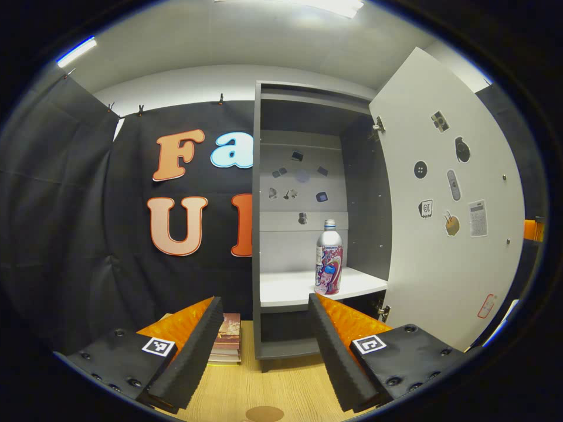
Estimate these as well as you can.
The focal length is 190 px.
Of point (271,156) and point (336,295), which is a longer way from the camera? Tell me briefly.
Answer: point (271,156)
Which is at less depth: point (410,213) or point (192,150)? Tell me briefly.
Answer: Point (410,213) is nearer the lens.
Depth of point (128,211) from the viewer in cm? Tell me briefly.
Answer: Approximately 70 centimetres.
